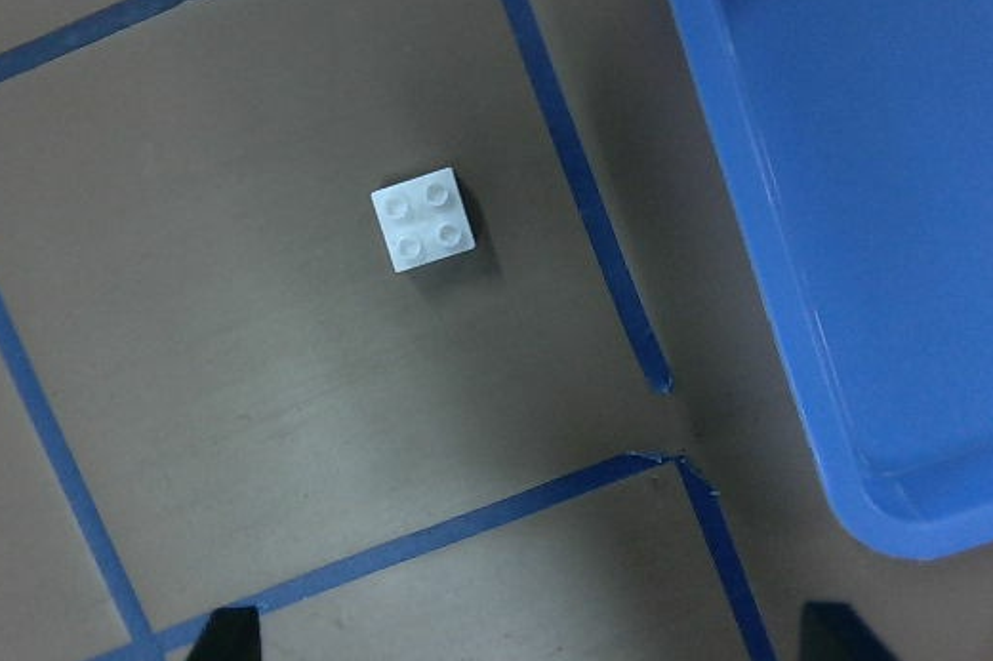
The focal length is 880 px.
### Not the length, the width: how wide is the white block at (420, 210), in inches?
1.2 in wide.

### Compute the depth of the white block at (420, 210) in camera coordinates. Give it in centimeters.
Close to 34.1 cm.

